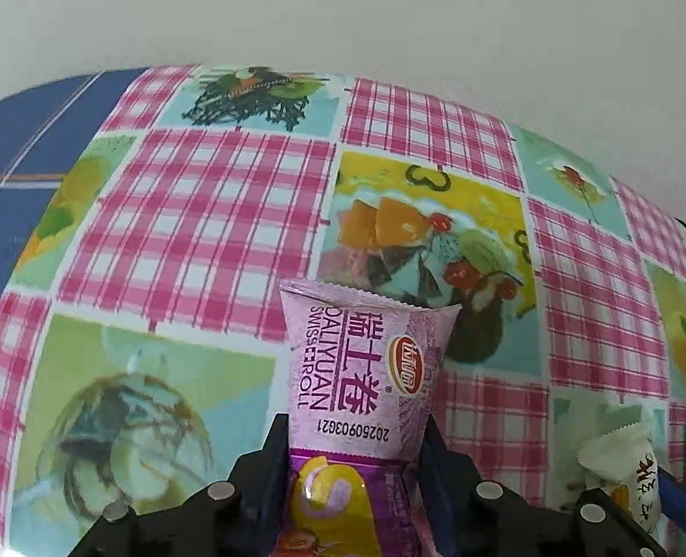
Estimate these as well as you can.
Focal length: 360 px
Prompt: From this vantage point, how far off is the purple Swiss roll packet at (x=361, y=393)? Answer in centimeters.
Response: Somewhere near 9.2cm.

Prompt: From this vantage point, how far off is the spot at pixel (x=613, y=115)? Answer in centimeters.
Response: Somewhere near 22.1cm.

Prompt: From this vantage point, how far off is the spot at pixel (x=401, y=67)? Answer in centimeters.
Response: Somewhere near 23.7cm.

Prompt: From this vantage point, how far off is the spot at pixel (x=470, y=168)? Answer in centimeters.
Response: Somewhere near 20.7cm.

